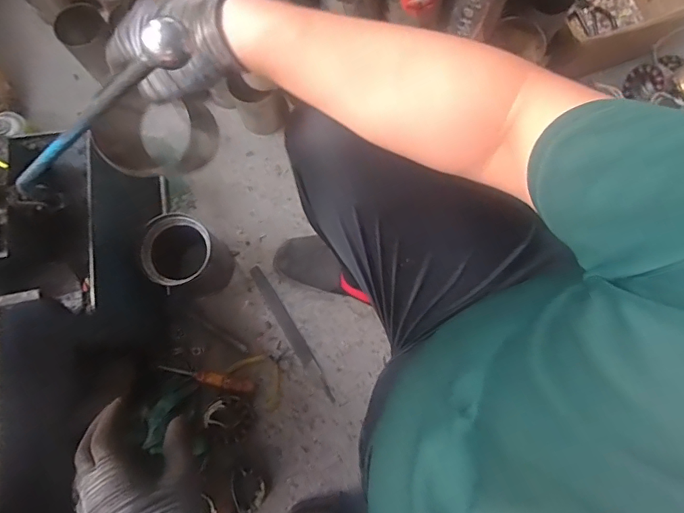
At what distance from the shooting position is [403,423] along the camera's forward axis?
38.4 centimetres

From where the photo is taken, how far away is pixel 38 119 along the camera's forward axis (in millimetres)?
976

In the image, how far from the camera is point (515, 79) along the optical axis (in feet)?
1.125

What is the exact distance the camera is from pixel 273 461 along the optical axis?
0.857 metres

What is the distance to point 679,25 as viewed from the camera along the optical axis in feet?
3.132

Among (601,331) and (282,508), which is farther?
(282,508)

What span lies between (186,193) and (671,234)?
877 millimetres

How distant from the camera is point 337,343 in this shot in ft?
2.932

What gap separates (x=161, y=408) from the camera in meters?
0.832

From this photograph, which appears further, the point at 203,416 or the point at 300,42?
the point at 203,416

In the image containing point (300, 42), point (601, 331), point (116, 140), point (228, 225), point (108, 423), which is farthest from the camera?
point (228, 225)

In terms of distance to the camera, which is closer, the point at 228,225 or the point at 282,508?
the point at 282,508

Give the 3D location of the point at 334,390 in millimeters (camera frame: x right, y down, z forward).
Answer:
(-14, 251, 878)

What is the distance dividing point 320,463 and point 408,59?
29.00 inches

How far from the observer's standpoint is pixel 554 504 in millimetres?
232

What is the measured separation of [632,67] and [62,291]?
3.717 feet

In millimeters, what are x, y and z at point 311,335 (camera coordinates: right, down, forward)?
(-58, 151, 892)

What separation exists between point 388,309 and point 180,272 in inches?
17.00

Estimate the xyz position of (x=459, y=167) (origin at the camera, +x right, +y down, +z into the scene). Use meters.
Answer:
(0.100, -0.076, 0.395)

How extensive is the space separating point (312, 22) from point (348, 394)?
2.243 feet

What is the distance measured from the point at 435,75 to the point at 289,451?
731 millimetres

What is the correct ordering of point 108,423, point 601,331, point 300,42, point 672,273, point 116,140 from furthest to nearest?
1. point 116,140
2. point 108,423
3. point 300,42
4. point 601,331
5. point 672,273

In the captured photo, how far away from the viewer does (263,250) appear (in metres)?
0.936
